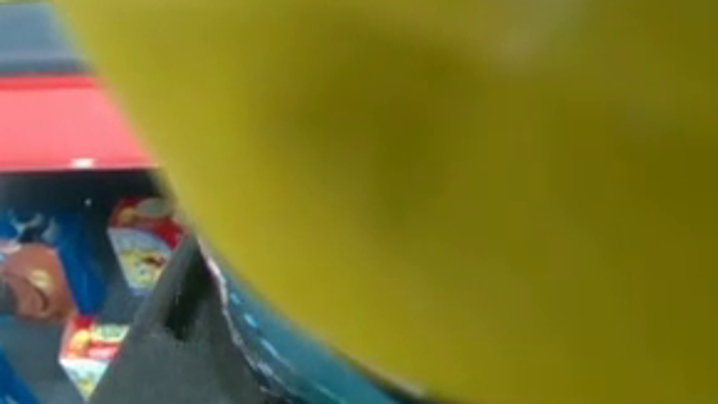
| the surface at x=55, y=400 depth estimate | 646 mm |
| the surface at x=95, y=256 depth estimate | 648 mm |
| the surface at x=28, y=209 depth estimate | 638 mm |
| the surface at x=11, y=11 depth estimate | 379 mm |
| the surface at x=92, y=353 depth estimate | 621 mm |
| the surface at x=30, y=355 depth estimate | 658 mm |
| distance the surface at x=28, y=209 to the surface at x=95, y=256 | 61 mm |
